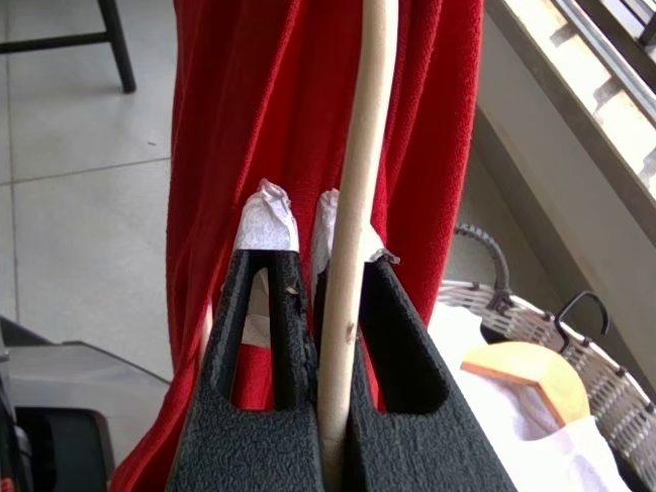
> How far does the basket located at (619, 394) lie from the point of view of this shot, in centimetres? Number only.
67.0
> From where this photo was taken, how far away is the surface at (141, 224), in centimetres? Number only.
112.8
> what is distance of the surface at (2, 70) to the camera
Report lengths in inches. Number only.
52.0
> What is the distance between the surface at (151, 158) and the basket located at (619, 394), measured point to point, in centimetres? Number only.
88.4
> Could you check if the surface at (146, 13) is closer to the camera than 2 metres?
Yes.
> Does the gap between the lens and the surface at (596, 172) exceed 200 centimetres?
No.
